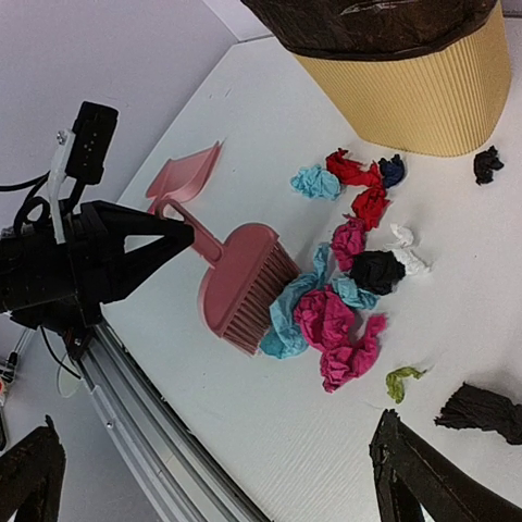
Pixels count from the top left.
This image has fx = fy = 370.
If the arm was aimed at the green scrap at (394, 380) but stopped at the black scrap at (479, 408), on which side of its target did it miss, right or left?
Answer: Right
Would a person facing the camera see the black scrap at (479, 408) to the left of the green scrap at (394, 380)?
Answer: Yes
